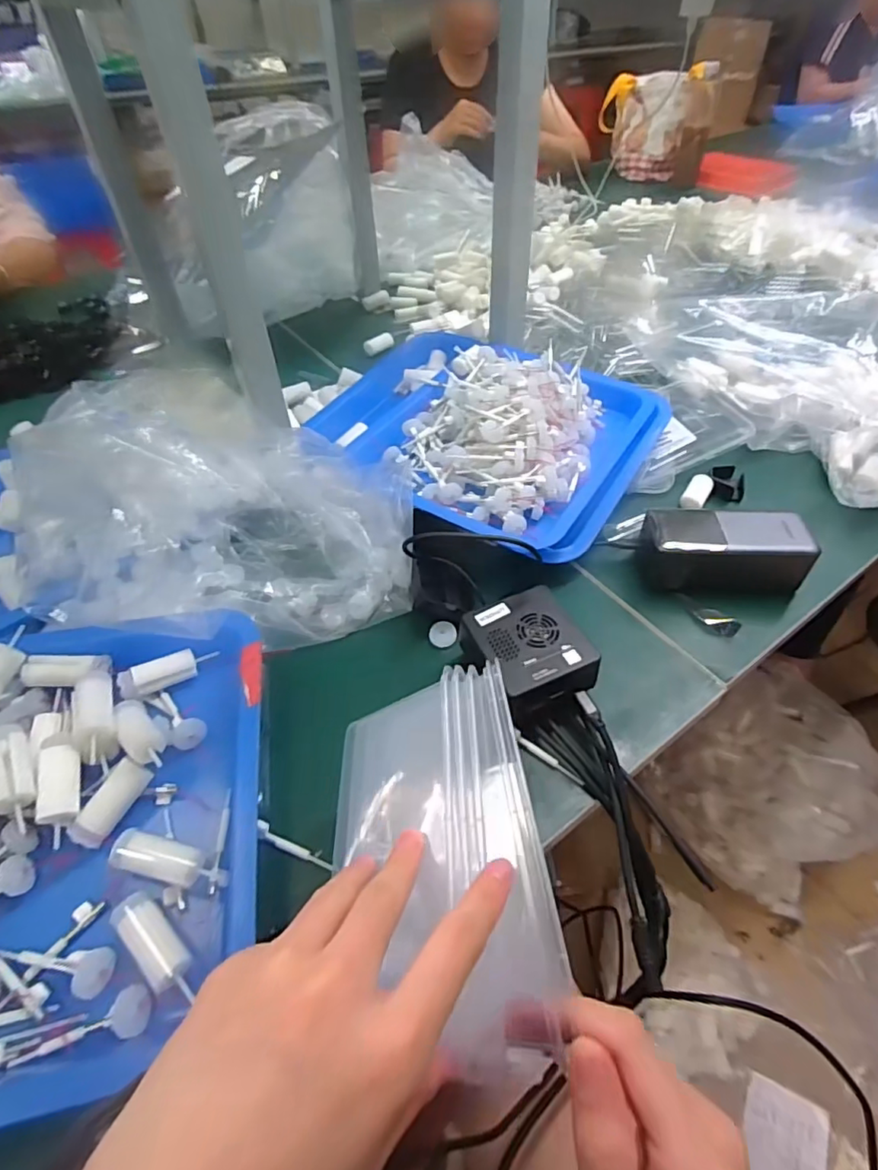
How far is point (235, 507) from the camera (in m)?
0.42
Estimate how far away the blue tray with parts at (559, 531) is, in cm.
57.2
